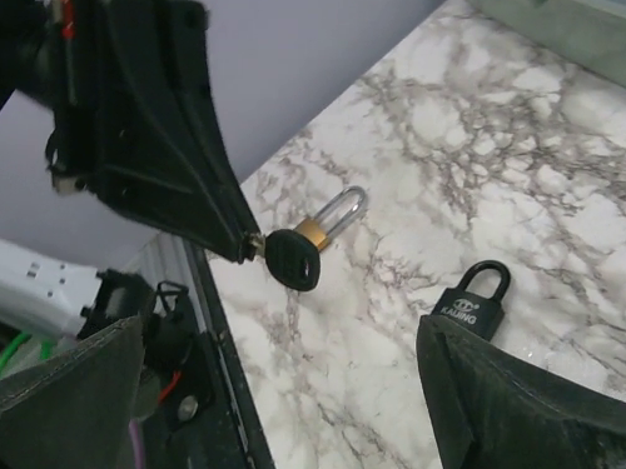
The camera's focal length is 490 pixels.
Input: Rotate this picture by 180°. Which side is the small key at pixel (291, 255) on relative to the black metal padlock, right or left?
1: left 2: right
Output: 2
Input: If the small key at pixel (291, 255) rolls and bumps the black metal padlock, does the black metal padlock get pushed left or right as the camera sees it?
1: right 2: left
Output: 1
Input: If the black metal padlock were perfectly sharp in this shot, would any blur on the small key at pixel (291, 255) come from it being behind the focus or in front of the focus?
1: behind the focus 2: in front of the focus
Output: 2
